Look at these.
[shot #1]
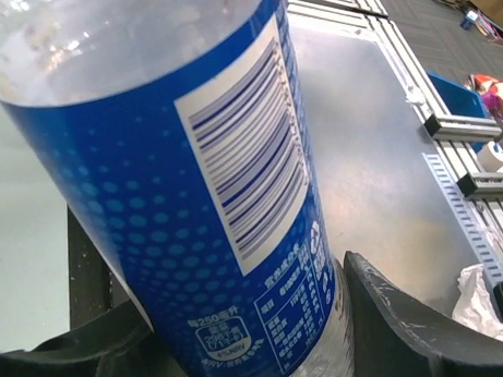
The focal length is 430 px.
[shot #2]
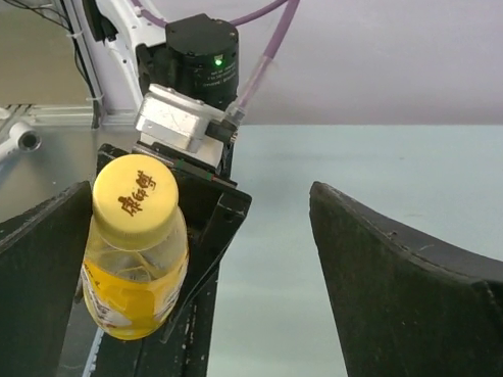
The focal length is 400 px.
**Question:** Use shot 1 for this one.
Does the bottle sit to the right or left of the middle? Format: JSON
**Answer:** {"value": "left"}

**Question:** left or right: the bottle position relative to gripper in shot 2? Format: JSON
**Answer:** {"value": "left"}

